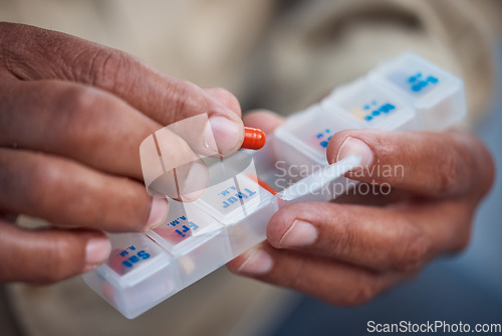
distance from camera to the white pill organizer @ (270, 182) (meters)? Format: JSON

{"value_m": 0.277}

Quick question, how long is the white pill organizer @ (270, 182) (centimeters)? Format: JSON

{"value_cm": 14.0}

